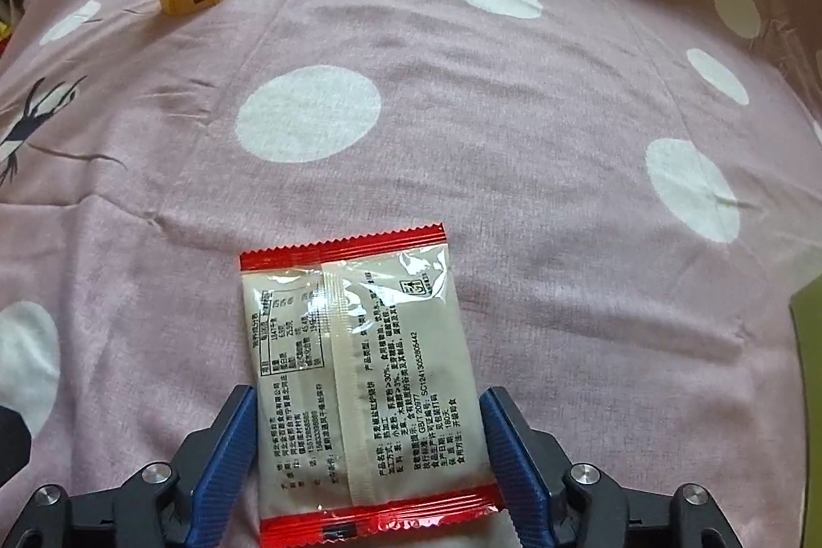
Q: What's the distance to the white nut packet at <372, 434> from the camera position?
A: I'd estimate 10.6 cm.
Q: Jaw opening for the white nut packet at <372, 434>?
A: My estimate is 6.2 cm.
